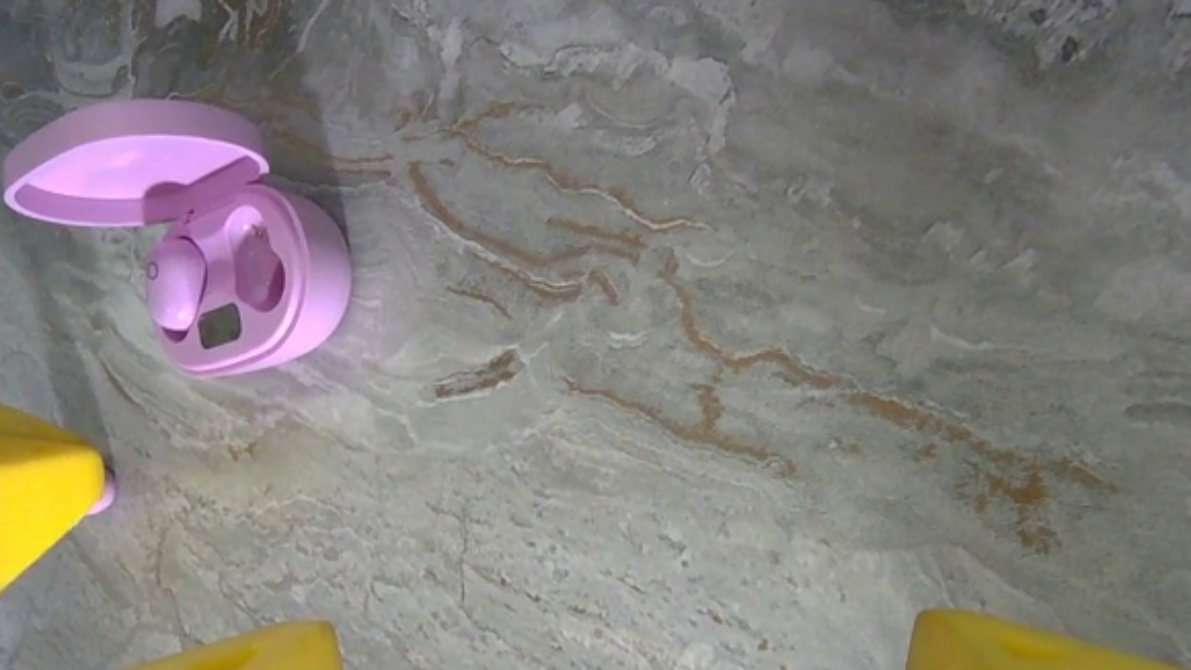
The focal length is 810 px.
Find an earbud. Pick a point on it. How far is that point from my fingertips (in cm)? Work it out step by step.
Where the fingertips would meet: at (625, 654), depth ≈ 9.3 cm
Earbud: at (177, 268), depth ≈ 18.4 cm
Ahead = object depth − fingertip depth = 18.4 − 9.3 = 9.1 cm
Right of the fingertips ≈ -10.3 cm
Down from the fingertips ≈ -5.4 cm
Distance = √(ahead² + right² + down²) = √(9.1² + (-10.3)² + (-5.4)²) = 14.8 cm
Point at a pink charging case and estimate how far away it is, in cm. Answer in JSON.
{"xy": [255, 282], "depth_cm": 18.0}
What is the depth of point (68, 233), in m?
0.25
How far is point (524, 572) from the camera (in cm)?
16.3
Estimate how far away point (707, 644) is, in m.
0.14
